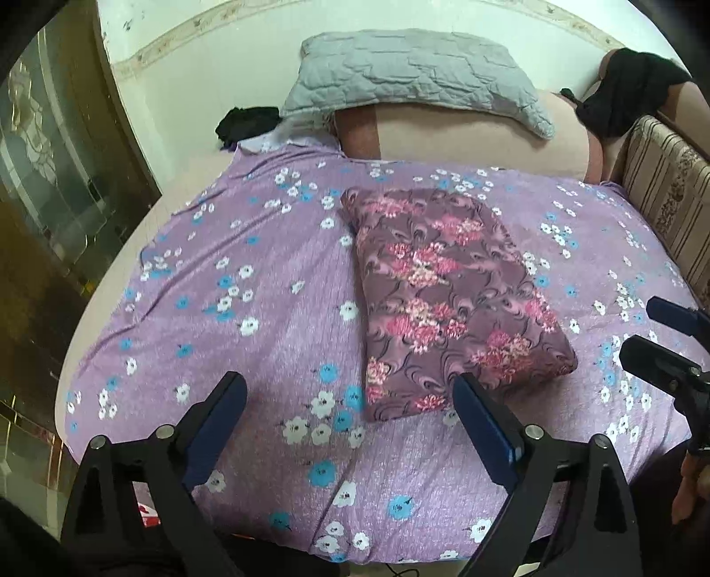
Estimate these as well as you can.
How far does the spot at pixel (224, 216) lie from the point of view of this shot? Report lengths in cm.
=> 47.9
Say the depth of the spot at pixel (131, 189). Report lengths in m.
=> 0.757
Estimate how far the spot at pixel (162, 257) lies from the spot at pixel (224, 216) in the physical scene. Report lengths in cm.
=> 14.5
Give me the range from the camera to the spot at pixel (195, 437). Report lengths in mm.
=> 67
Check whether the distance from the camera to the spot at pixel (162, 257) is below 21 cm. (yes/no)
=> No.
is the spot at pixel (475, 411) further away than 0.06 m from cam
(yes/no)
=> Yes.
